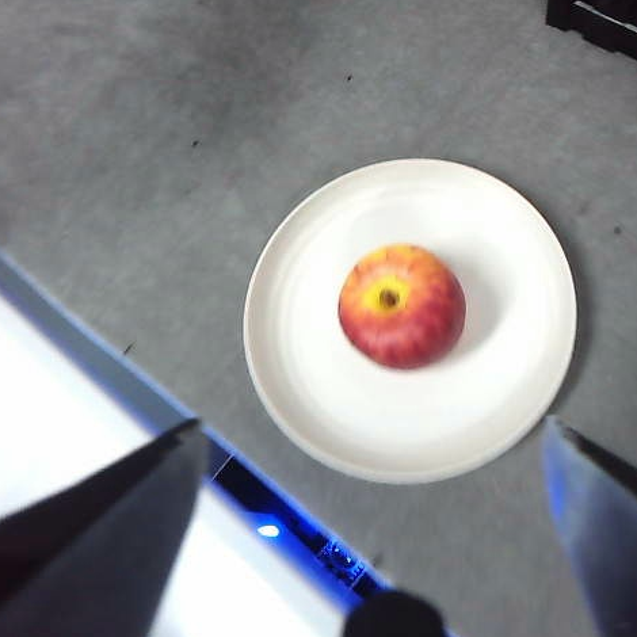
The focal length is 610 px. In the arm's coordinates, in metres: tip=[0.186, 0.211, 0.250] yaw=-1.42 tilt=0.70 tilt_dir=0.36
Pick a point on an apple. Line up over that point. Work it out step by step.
Apple: at (400, 297)
Spot straight below the gripper: (452, 485)
Error right in the image ~ -0.021 m
Error up in the image ~ 0.093 m
Image right, in the arm's axes = (cos(yaw), sin(yaw)) = (cos(-1.42), sin(-1.42)) = (0.150, -0.989)
Image up, in the arm's axes = (-sin(yaw), cos(yaw)) = (0.989, 0.150)
Move = error right * image right + error up * image up = -0.021 * (0.150, -0.989) + 0.093 * (0.989, 0.150) = (0.089, 0.035) m
New position = tip + move = (0.186, 0.211) + (0.089, 0.035) = (0.275, 0.246) m
Length of the move = sqrt(0.089**2 + 0.035**2) = 0.096 m
Lined up before moving (within 0.02 m)? 0.096 >= 0.02, so no
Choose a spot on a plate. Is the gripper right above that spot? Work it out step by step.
Plate: at (377, 423)
Spot straight below the gripper: (452, 485)
Error right in the image ~ -0.043 m
Error up in the image ~ 0.035 m
Image right, in the arm's axes = (cos(yaw), sin(yaw)) = (cos(-1.42), sin(-1.42)) = (0.150, -0.989)
Image up, in the arm's axes = (-sin(yaw), cos(yaw)) = (0.989, 0.150)
Move = error right * image right + error up * image up = -0.043 * (0.150, -0.989) + 0.035 * (0.989, 0.150) = (0.028, 0.048) m
New position = tip + move = (0.186, 0.211) + (0.028, 0.048) = (0.214, 0.259) m
Length of the move = sqrt(0.028**2 + 0.048**2) = 0.056 m
Lined up (within 0.02 m)? 0.056 >= 0.02, so no
